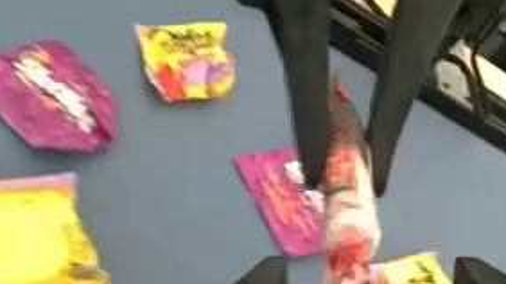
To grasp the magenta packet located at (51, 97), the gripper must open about eight centimetres.
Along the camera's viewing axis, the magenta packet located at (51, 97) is thirty-three centimetres out.
